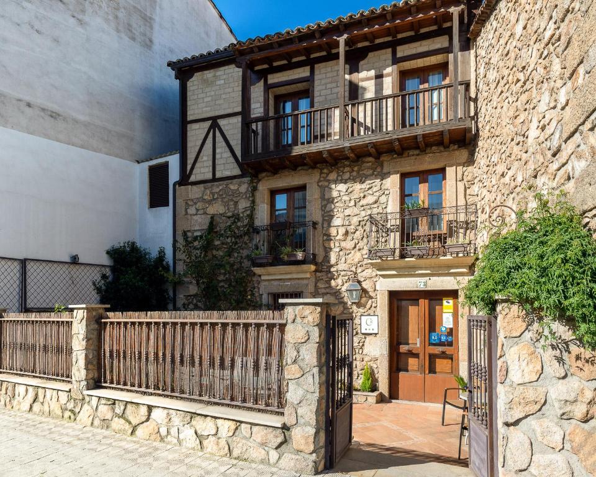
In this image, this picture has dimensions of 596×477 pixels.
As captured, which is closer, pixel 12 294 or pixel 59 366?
pixel 59 366

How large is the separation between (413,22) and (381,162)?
254cm

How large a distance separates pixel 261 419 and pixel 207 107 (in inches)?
313

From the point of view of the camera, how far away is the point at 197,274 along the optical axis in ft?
33.3

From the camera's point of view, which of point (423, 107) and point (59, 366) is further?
point (423, 107)

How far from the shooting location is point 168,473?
4.50 m

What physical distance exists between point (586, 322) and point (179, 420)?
4.12 meters

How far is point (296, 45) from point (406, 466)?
7730 millimetres

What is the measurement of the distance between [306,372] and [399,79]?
6.60m

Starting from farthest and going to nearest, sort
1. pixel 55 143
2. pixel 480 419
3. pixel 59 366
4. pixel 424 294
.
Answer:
pixel 55 143 → pixel 424 294 → pixel 59 366 → pixel 480 419

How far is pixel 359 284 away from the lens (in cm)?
896

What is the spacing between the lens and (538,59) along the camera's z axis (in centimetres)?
446

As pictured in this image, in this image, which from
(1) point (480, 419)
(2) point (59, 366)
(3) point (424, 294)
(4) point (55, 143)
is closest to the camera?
(1) point (480, 419)

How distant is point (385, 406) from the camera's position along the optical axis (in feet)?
26.4

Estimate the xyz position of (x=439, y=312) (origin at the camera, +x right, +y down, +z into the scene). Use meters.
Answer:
(2.54, 1.33, 8.45)

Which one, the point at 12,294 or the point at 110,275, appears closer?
the point at 12,294

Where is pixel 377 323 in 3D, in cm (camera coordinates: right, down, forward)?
(147, 157, 867)

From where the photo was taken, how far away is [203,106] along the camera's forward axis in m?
10.8

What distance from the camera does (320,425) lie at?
446 cm

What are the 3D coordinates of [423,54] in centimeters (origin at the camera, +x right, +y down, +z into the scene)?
(234, -344, 882)

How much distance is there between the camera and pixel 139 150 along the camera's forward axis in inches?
476

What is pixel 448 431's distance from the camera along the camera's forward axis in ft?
20.8

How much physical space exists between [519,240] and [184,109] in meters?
8.98
